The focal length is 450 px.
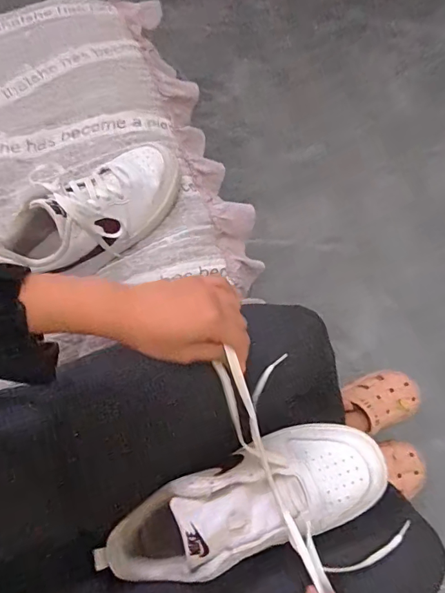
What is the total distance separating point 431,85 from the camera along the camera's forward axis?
4.193 ft

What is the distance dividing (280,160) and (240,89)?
277 mm

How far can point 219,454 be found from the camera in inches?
16.70

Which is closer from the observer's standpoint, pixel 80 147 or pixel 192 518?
pixel 192 518

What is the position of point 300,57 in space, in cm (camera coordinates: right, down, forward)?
(23.3, -70.8, 130.0)

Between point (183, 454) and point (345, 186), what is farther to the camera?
point (345, 186)

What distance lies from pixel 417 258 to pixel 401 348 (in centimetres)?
22.7

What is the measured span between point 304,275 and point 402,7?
109.0cm

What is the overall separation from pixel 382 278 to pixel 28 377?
0.846 m

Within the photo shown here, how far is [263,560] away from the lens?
39.6cm

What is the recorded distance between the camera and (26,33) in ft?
2.220

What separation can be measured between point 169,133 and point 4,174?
230mm

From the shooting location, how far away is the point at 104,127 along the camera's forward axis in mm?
613

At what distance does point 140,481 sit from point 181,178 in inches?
15.28

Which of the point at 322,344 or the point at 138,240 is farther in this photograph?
the point at 138,240

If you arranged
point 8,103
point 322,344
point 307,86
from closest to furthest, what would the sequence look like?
point 322,344
point 8,103
point 307,86

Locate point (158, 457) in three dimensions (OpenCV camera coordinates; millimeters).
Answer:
(-59, 150, 418)

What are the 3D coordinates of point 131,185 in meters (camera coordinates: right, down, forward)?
(-0.108, -0.133, 0.532)

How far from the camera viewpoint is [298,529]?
37.6 centimetres

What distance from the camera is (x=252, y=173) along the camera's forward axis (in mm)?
1124

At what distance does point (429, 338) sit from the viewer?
993 millimetres

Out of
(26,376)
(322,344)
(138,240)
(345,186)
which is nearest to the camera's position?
(26,376)

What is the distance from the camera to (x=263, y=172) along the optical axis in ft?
3.702
